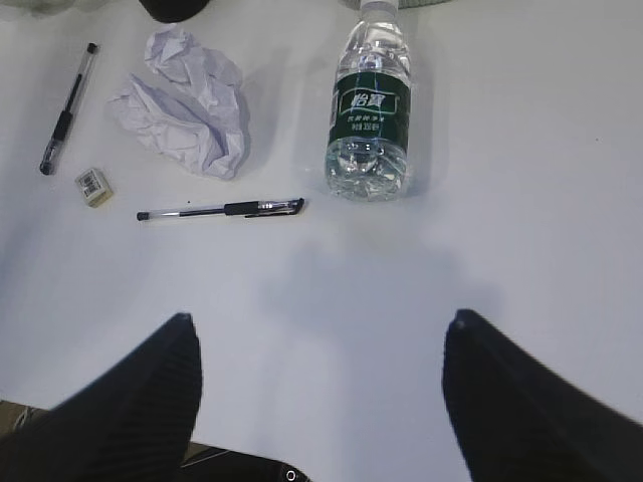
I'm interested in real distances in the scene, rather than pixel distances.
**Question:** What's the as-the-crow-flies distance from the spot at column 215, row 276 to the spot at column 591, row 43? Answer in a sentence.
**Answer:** The vector from the spot at column 215, row 276 to the spot at column 591, row 43 has a length of 0.352 meters.

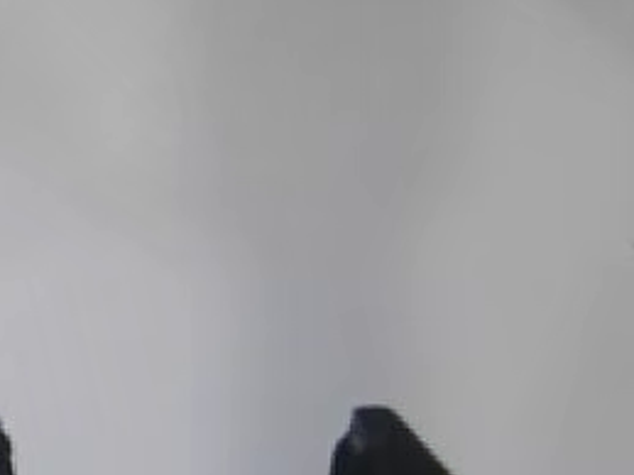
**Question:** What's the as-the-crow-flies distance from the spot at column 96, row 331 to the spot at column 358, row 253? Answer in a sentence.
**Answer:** The vector from the spot at column 96, row 331 to the spot at column 358, row 253 has a length of 0.073 meters.

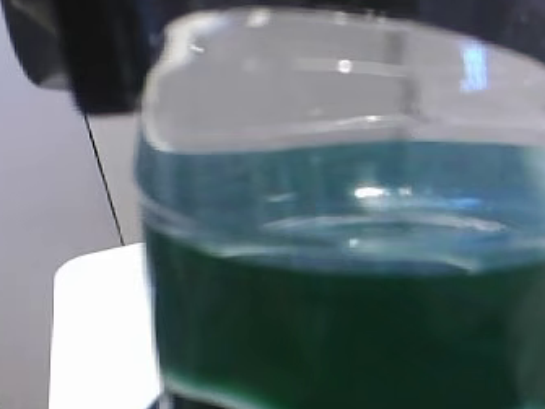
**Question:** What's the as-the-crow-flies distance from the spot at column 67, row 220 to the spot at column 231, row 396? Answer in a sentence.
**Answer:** The vector from the spot at column 67, row 220 to the spot at column 231, row 396 has a length of 1.517 meters.

